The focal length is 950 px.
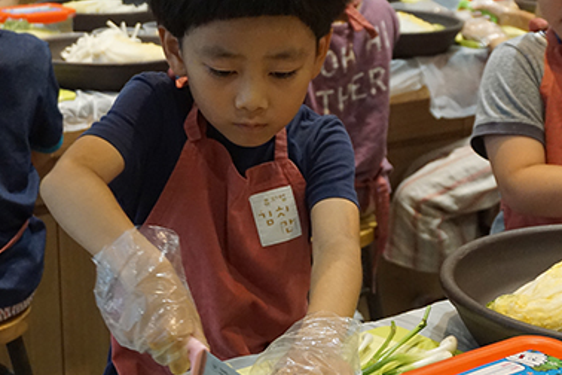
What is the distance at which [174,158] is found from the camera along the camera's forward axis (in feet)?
5.39

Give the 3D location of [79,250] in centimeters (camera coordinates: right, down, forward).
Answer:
(-56, 18, 266)

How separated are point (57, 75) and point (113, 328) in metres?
1.55

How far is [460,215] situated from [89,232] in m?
2.06

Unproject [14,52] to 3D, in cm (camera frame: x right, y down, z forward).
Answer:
(-60, -30, 215)

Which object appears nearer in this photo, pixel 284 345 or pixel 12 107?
pixel 284 345

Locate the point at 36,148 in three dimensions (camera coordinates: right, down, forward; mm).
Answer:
(-590, -95, 2301)

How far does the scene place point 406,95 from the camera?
3281 millimetres

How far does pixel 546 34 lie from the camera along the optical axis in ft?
6.66

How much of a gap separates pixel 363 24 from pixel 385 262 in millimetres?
990

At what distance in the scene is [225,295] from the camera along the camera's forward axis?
5.36ft

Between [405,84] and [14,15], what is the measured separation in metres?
1.36

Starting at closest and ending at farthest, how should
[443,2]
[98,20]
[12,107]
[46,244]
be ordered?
[12,107] → [46,244] → [98,20] → [443,2]

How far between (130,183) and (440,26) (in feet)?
7.20

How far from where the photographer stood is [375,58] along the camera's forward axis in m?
2.90

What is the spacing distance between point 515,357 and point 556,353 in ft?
0.18

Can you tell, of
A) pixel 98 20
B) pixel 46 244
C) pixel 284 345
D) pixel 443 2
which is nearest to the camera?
pixel 284 345

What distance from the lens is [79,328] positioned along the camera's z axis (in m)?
2.75

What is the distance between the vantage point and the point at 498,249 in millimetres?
1489

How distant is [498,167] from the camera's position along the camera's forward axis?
1946 mm

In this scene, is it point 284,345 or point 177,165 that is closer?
point 284,345

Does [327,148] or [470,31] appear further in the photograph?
[470,31]

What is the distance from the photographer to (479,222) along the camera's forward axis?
339 cm
